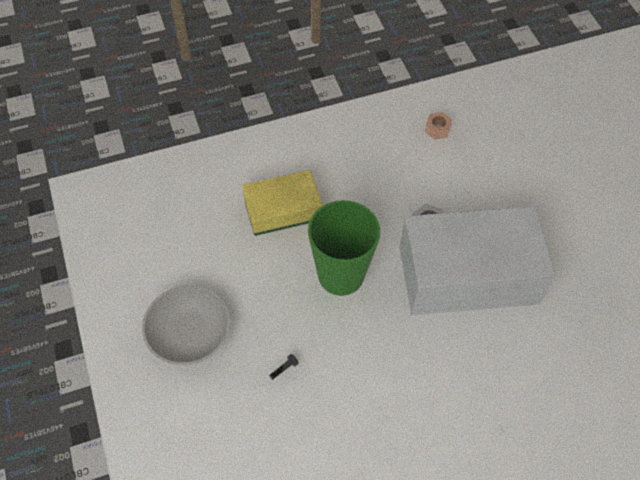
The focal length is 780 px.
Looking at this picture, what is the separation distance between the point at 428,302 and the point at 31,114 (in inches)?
62.25

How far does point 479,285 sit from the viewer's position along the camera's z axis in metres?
0.872

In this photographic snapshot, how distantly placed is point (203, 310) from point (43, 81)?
1.513 m

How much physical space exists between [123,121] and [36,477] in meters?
0.957

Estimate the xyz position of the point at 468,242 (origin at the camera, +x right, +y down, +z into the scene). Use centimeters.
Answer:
(17.1, 0.3, 89.1)

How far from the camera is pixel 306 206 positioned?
959 mm

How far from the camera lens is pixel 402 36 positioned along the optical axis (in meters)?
2.286

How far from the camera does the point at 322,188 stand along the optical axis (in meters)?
1.017

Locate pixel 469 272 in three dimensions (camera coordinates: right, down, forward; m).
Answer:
(0.168, 0.036, 0.871)

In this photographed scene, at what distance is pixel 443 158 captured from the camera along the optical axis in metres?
1.044

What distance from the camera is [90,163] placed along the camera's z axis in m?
2.034

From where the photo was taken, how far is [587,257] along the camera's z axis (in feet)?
3.170

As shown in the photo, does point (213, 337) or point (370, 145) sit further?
point (370, 145)

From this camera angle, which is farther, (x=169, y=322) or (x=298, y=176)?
(x=298, y=176)

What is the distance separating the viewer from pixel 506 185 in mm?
1022

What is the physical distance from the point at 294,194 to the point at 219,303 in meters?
0.169

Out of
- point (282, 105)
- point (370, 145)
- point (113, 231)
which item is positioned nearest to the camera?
point (113, 231)
